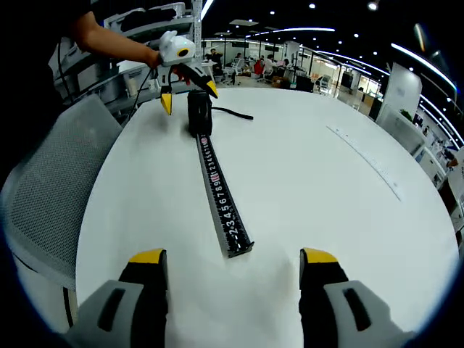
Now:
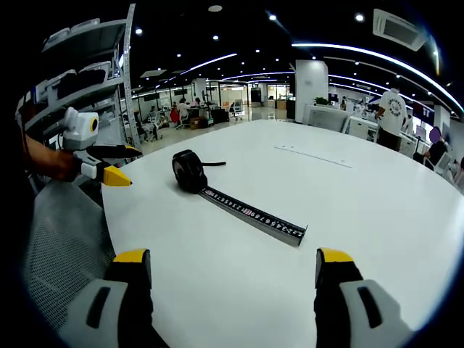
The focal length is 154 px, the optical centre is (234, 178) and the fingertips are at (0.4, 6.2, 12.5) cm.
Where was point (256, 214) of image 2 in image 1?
[219, 185]
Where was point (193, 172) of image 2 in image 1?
[201, 113]
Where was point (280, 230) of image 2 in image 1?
[223, 221]
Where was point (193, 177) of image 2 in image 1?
[198, 118]
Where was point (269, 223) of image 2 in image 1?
[221, 205]
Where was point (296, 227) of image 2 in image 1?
[243, 232]
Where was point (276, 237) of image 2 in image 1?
[215, 226]
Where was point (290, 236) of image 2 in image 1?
[226, 239]
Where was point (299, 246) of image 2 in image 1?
[229, 258]
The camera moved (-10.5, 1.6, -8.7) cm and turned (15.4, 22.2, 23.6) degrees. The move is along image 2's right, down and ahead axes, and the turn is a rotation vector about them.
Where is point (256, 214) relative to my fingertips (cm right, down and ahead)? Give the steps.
Same point in image 1: (219, 185)
Lens distortion: small
Without the rotation = (219, 185) rotated by (-15.4, -22.2, -23.6) degrees = (166, 251)
Disparity in x = 166 - 256 = -90 px
Pixels from centre = 166 - 234 = -68 px
Depth = (focal length · move right - pixels from centre · move ahead) / disparity = (154 · (-10.5) - (-68) · (-8.7)) / (-90) = (-1617 - 591.6) / (-90) = -2208.6 / (-90) = 24.5 cm
Right of the camera ≈ 3.6 cm
Down from the camera ≈ 5.9 cm
From the fingertips = (right, down, depth) - fingertips = (3.6, 5.9, 24.5) - (0.4, 6.2, 12.5) = (3.2, -0.3, 12.0) cm
Between the fingers? no
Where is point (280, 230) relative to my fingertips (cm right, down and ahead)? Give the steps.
Same point in image 1: (223, 221)
Lens distortion: small
Without the rotation = (223, 221) rotated by (-15.4, -22.2, -23.6) degrees = (187, 291)
Disparity in x = 187 - 280 = -93 px
Pixels from centre = 187 - 234 = -47 px
Depth = (focal length · move right - pixels from centre · move ahead) / disparity = (154 · (-10.5) - (-47) · (-8.7)) / (-93) = (-1617 - 408.9) / (-93) = -2025.9 / (-93) = 21.8 cm
Right of the camera ≈ 7.0 cm
Down from the camera ≈ 7.9 cm
From the fingertips = (right, down, depth) - fingertips = (7.0, 7.9, 21.8) - (0.4, 6.2, 12.5) = (6.6, 1.7, 9.3) cm
Between the fingers? no
